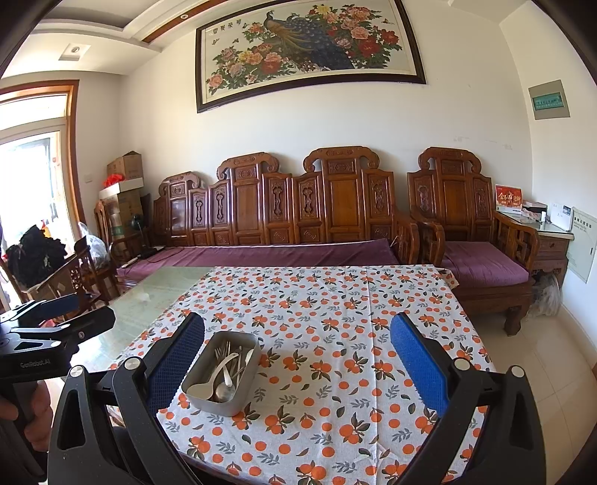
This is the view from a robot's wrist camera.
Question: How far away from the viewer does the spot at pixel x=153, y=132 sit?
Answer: Its depth is about 172.6 centimeters.

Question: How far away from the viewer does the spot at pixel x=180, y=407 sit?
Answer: Its depth is about 36.0 centimeters.

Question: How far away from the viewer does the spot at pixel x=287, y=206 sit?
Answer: Its depth is about 160.6 centimeters.

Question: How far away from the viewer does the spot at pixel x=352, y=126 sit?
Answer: Its depth is about 139.8 centimeters.

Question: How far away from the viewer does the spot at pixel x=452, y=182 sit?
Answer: Its depth is about 128.2 centimeters.

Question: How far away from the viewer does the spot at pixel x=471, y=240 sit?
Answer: Its depth is about 128.4 centimeters.

